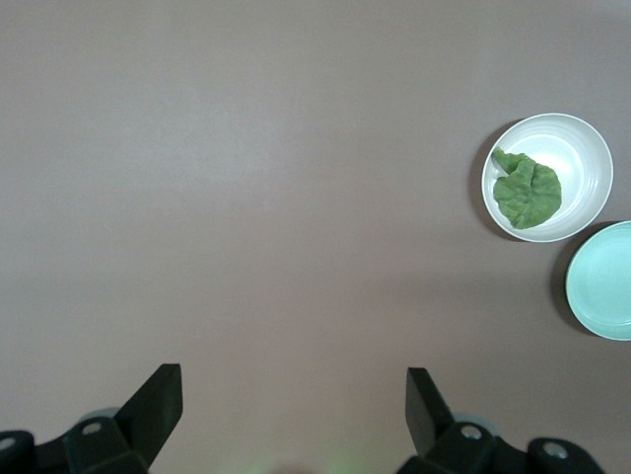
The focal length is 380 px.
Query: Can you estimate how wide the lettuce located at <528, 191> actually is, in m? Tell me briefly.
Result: Looks like 0.104 m.
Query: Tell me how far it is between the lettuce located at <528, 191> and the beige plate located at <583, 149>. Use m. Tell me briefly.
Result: Close to 0.102 m.
